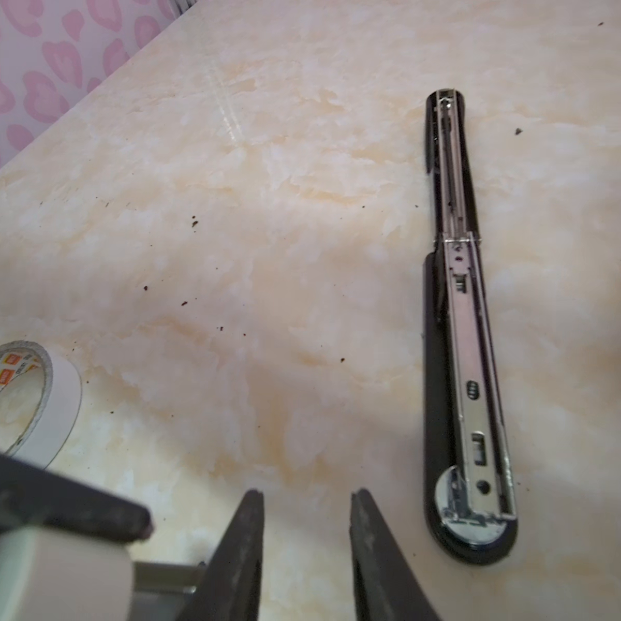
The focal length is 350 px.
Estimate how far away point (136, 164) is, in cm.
37.3
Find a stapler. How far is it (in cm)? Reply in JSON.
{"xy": [464, 344], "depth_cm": 16.4}
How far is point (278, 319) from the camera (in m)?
0.23
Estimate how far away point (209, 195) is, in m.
0.32
